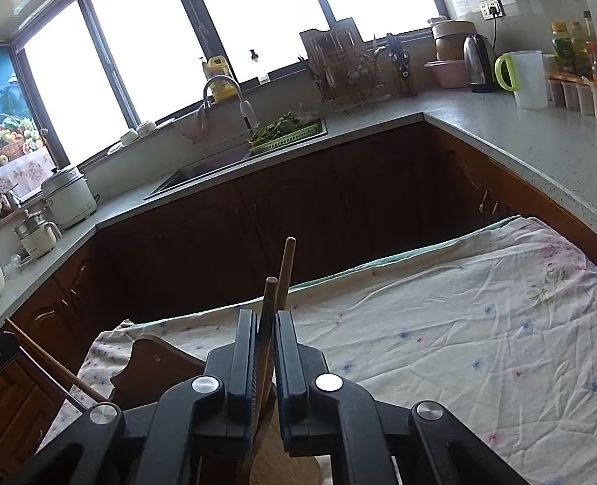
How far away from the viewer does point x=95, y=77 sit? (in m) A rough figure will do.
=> 1.63 m
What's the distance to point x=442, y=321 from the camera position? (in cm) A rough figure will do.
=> 35 cm
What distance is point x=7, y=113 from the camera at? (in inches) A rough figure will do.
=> 55 in
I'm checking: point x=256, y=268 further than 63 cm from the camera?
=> yes
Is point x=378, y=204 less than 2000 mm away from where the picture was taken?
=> yes
